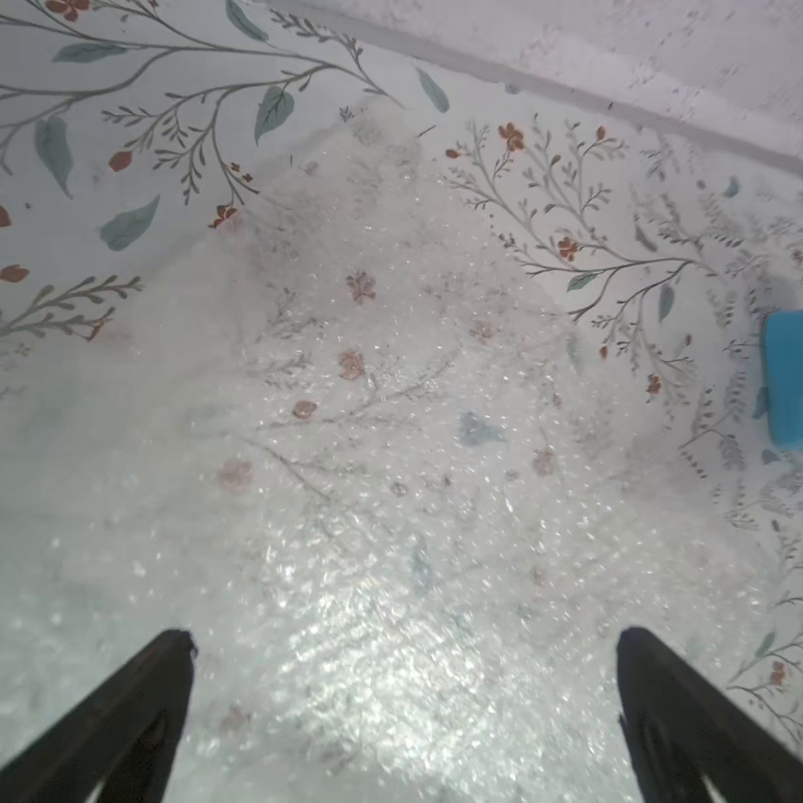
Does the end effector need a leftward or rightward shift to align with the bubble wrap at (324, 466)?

Confirmed: left.

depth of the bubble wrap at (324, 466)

The camera is 21.2 cm from the bubble wrap at (324, 466).

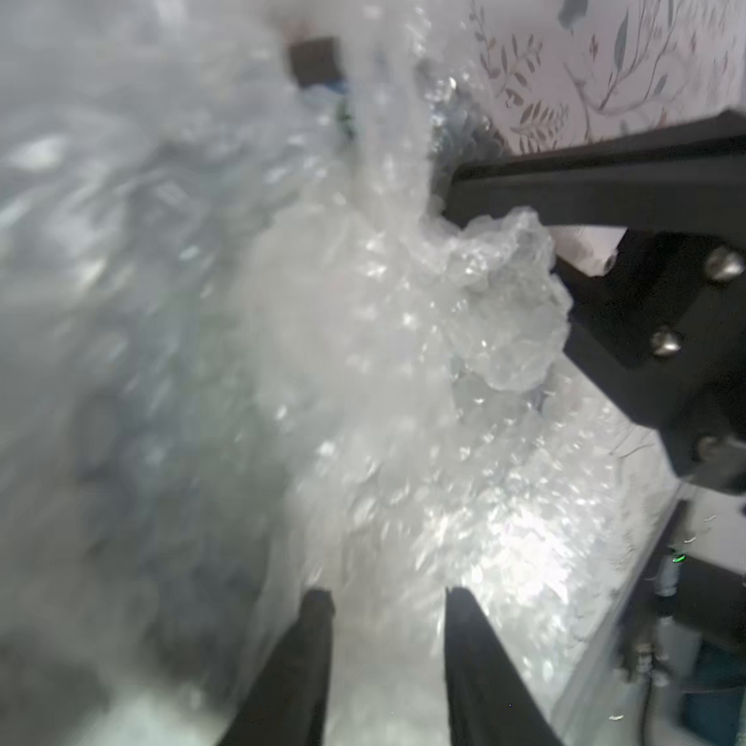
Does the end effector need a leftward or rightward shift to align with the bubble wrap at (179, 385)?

Confirmed: left.

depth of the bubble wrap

The camera is 8.2 cm from the bubble wrap.

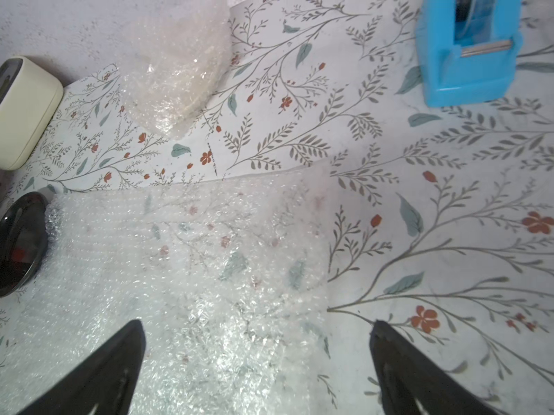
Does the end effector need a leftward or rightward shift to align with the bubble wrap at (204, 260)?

Confirmed: left.

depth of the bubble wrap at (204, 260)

The camera is 23.8 cm from the bubble wrap at (204, 260).

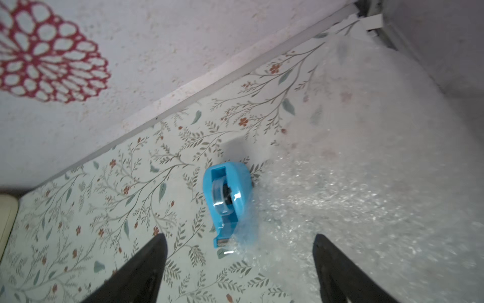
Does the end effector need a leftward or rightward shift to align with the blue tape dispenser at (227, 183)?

Confirmed: left.

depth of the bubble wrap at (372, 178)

The camera is 18.9 cm from the bubble wrap.

